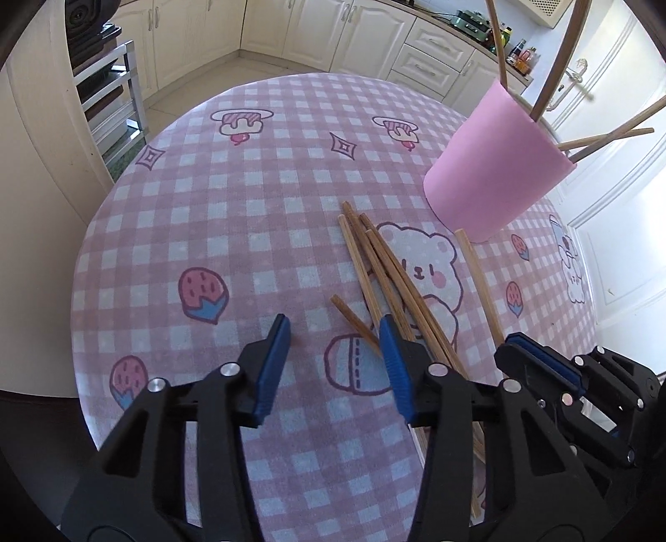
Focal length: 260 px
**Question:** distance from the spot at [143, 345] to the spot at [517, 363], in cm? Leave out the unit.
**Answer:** 18.5

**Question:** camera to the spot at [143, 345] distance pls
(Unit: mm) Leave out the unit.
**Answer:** 95

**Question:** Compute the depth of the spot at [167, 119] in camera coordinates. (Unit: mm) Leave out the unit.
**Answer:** 1027

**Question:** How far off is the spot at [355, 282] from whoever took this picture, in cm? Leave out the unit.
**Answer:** 14.4

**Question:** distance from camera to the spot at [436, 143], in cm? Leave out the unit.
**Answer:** 24.0

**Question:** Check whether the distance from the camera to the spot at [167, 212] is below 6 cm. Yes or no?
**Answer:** No

